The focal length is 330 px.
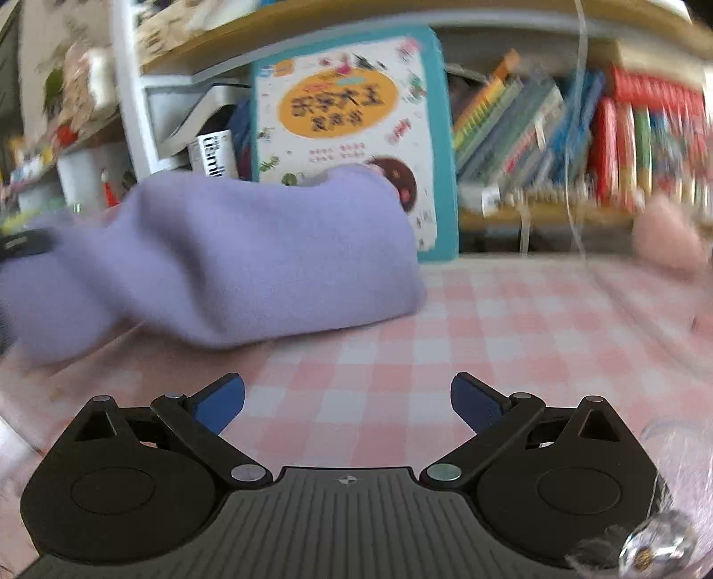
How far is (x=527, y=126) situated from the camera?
0.331 meters

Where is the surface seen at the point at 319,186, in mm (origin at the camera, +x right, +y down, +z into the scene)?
(-21, -93, 270)

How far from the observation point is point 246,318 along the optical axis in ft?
0.776

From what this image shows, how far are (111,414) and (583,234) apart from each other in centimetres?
41.8

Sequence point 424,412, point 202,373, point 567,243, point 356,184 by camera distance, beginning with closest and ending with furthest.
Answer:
point 424,412 → point 202,373 → point 356,184 → point 567,243

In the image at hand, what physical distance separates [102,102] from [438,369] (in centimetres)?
61.4

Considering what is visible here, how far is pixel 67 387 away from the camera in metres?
0.236

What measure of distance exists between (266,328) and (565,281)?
0.886ft

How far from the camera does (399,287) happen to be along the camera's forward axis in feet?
0.908

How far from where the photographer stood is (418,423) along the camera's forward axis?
6.68 inches

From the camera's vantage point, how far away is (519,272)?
0.974ft

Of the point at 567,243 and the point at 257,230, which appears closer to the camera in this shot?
the point at 257,230

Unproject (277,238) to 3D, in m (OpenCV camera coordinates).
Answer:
(-0.052, -0.045, 0.251)

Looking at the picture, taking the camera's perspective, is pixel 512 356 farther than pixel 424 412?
Yes

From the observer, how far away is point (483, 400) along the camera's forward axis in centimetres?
10.0

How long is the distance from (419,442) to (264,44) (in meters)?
0.533

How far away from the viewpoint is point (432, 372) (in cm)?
20.3

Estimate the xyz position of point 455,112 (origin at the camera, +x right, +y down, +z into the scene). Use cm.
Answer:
(13.6, -22.6, 34.8)

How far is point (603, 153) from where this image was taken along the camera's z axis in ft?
0.995

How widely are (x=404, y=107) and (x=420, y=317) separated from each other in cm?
23.0

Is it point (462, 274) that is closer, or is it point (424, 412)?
point (424, 412)

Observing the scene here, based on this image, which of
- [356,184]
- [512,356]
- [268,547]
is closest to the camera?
[268,547]

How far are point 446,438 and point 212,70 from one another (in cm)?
59.5
